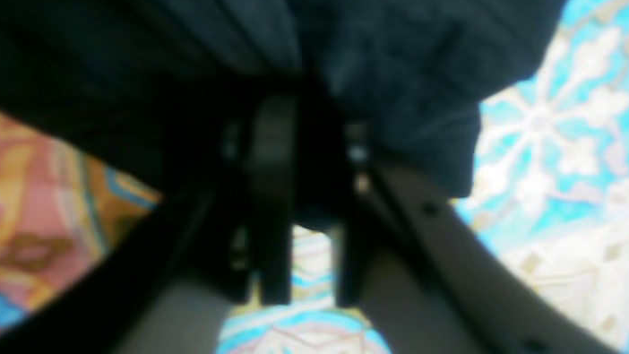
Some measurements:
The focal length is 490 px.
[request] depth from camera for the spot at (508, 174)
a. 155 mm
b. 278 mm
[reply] a
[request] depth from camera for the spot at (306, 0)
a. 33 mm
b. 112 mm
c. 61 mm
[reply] b
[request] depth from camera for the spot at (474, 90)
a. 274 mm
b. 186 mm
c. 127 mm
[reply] c
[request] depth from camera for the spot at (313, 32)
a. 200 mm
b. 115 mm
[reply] b
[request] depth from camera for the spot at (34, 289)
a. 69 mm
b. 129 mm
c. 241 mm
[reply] b
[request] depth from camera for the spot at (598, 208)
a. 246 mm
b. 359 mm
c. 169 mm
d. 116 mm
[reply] c
